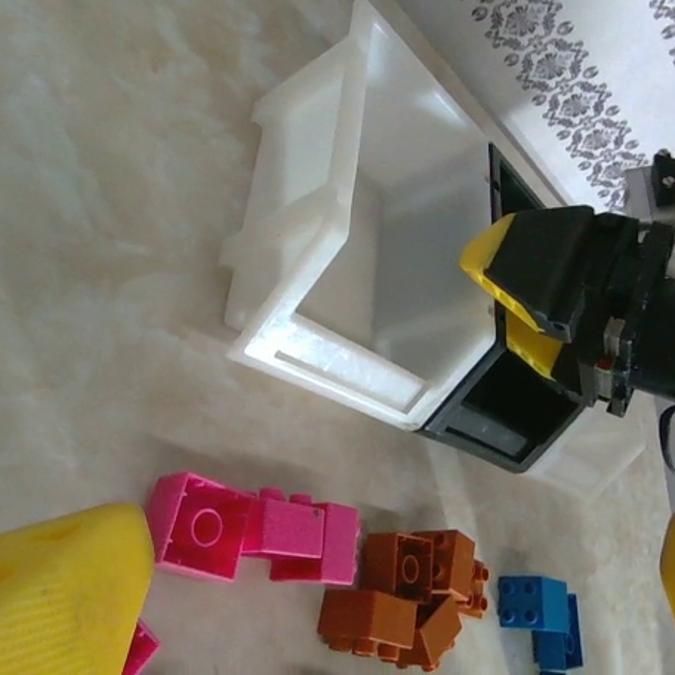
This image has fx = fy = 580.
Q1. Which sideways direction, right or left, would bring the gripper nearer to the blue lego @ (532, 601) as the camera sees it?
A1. Right

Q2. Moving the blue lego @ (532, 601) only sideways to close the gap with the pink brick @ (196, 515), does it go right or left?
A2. Left

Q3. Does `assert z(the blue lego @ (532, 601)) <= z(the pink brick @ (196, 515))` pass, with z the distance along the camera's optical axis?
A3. No

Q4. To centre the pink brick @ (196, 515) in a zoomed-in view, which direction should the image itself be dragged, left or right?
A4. Right

